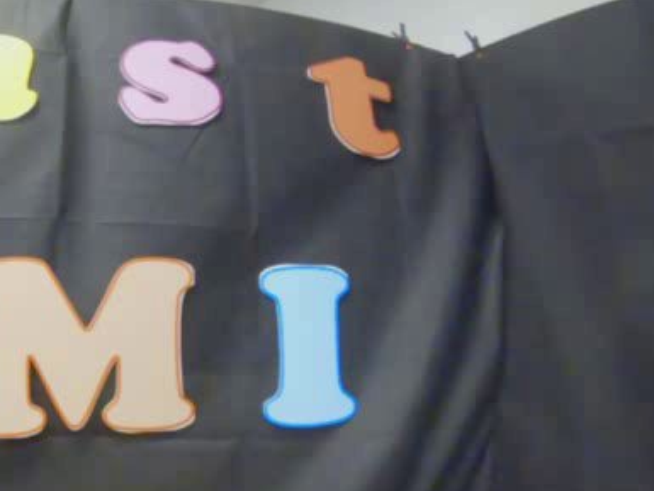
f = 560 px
Which one is farther, camera-wise: point (449, 388) or point (53, 135)? -> point (449, 388)
What's the z-distance of point (440, 483) from the camera in millimeters? Digits only. -> 941
Tell me the distance from the viewpoint to point (445, 104). (in millimeters) Digits only. -> 1213
What's the distance from my viewpoint to point (310, 301) in millimeters? Digits only. -> 920
Tell me the distance from the camera to point (248, 384). (in millimeters) Digits only. -> 842
Point (104, 111) — depth in millimeters? Digits only. -> 861
Say how far point (445, 104) is from point (310, 301). (in millimeters) Digits only. -> 642
